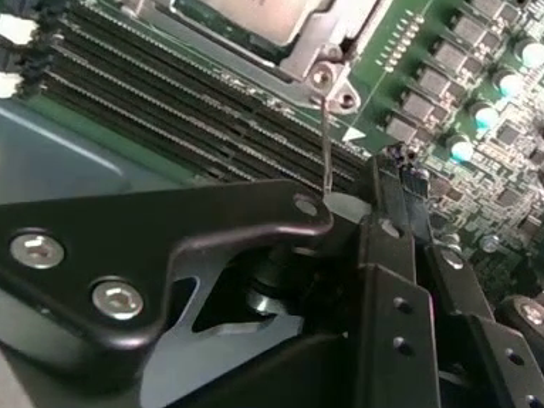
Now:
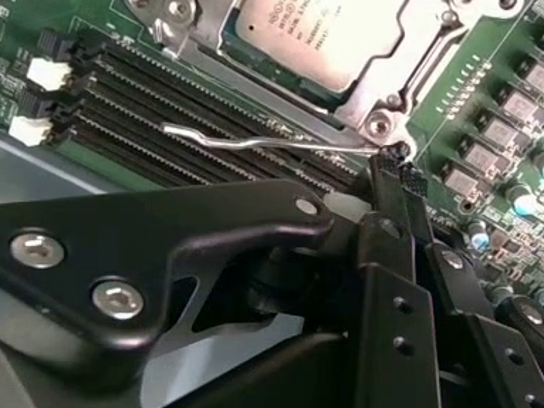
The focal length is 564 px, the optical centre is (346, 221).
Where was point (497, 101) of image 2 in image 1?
[431, 53]
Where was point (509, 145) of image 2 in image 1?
[444, 95]
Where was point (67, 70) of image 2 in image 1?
[34, 26]
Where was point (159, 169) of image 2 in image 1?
[125, 123]
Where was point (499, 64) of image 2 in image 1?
[431, 18]
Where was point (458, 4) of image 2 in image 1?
out of view
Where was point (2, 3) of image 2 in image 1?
out of view
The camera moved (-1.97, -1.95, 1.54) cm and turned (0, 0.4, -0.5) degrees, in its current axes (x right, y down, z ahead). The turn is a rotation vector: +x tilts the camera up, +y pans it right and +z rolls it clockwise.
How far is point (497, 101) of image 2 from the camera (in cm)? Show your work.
Match in image 1: (431, 53)
Lens distortion: small
Without the rotation = (431, 53) rotated by (0, -0.4, 0.5) degrees = (428, 54)
Disparity in x = 428 - 497 = -69 px
Pixels from centre = 428 - 346 = 82 px
Depth = (focal length * move right - pixels from centre * move ahead) / disparity = (564 * (-1.97) - 82 * 1.54) / (-69) = (-1111.08 - 126.28) / (-69) = -1237.36 / (-69) = 17.9 cm
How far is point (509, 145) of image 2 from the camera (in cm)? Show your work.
Match in image 1: (444, 95)
Lens distortion: small
Without the rotation = (444, 95) rotated by (0, -0.4, 0.5) degrees = (441, 96)
Disparity in x = 441 - 509 = -68 px
Pixels from centre = 441 - 346 = 95 px
Depth = (focal length * move right - pixels from centre * move ahead) / disparity = (564 * (-1.97) - 95 * 1.54) / (-68) = (-1111.08 - 146.3) / (-68) = -1257.38 / (-68) = 18.5 cm
